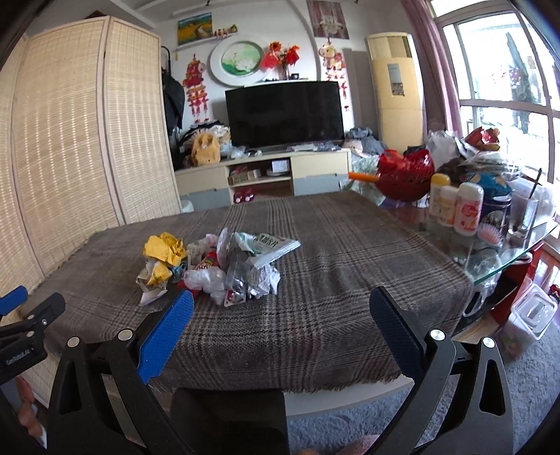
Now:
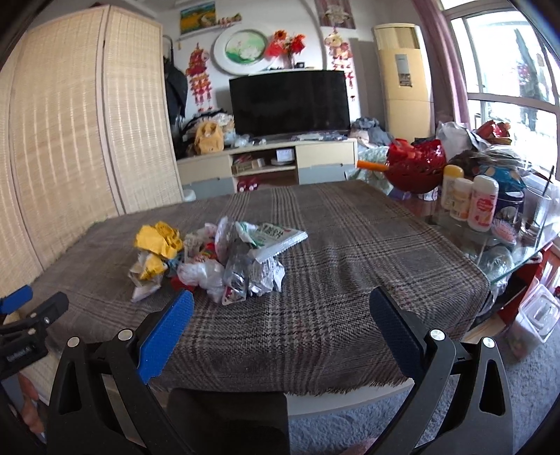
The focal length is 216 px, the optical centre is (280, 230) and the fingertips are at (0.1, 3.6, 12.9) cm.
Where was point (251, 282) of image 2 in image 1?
[250, 286]
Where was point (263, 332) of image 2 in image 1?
[261, 329]
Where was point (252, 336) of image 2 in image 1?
[251, 333]
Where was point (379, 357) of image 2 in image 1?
[368, 353]
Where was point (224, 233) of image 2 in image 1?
[224, 243]
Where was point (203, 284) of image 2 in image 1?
[206, 288]
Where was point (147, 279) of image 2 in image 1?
[154, 285]
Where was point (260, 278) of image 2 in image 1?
[258, 282]
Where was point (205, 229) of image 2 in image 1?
[207, 239]
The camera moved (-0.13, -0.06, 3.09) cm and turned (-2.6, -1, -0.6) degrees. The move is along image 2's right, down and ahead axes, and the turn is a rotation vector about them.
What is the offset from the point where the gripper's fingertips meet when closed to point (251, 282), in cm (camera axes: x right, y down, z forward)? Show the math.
Same point in image 1: (250, 286)
Lens distortion: small
Corrected for the turn = (250, 286) rotated by (2.6, 1, 0.6) degrees = (254, 275)
Disparity in y = 275 - 282 = -7 px, too small to triangulate
Depth by eye ≈ 23.6 cm
Right of the camera = (x - centre x) × depth / focal length = (251 - 280) × 23.6 / 216 = -3.2 cm
Down from the camera = (y - centre y) × depth / focal length = (282 - 230) × 23.6 / 216 = 5.7 cm
Offset = (right, down, depth) - fingertips = (-3.2, 5.7, 23.6) - (0.1, 3.6, 12.9) = (-3.3, 2.1, 10.7) cm
Between the fingers? no
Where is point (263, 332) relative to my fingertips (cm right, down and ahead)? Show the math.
Same point in image 1: (261, 329)
Lens distortion: small
Corrected for the turn = (261, 329) rotated by (2.6, 1, 0.6) degrees = (264, 317)
Disparity in y = 317 - 332 = -15 px
Pixels from centre = 317 - 230 = 87 px
Depth = (focal length × move down - pixels from centre × move ahead) / disparity = (216 × (-0.06) - 87 × 3.09) / (-15) = (-12.96 - 268.83) / (-15) = -281.79 / (-15) = 18.8 cm
Right of the camera ≈ -1.5 cm
Down from the camera ≈ 9.7 cm
Offset = (right, down, depth) - fingertips = (-1.5, 9.7, 18.8) - (0.1, 3.6, 12.9) = (-1.6, 6.1, 5.9) cm
Between the fingers? no
